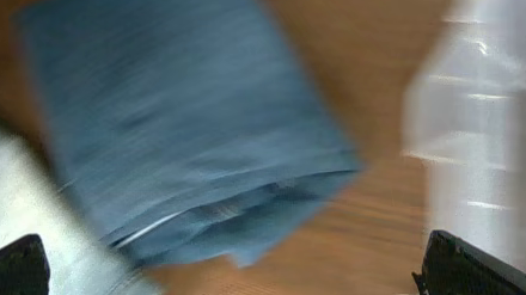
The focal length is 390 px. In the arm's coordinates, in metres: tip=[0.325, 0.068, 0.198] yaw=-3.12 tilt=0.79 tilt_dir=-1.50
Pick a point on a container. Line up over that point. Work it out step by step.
Container: at (513, 98)
Where the gripper would land: (250, 251)
Gap right in the picture ≈ 0.216 m
Gap up in the picture ≈ 0.120 m
Picture right, in the arm's axes = (cos(yaw), sin(yaw)) = (cos(-3.12), sin(-3.12)) = (-1.000, -0.022)
Picture up, in the arm's axes = (-sin(yaw), cos(yaw)) = (0.022, -1.000)
Move = gap right · picture right + gap up · picture up = 0.216 · (-1.000, -0.022) + 0.120 · (0.022, -1.000) = (-0.213, -0.125) m
New position = tip + move = (0.325, 0.068) + (-0.213, -0.125) = (0.112, -0.057) m
Length of the move = √((-0.213)² + (-0.125)²) = 0.247 m
Already lined up (within 0.02 m)? 0.247 ≥ 0.02, so no
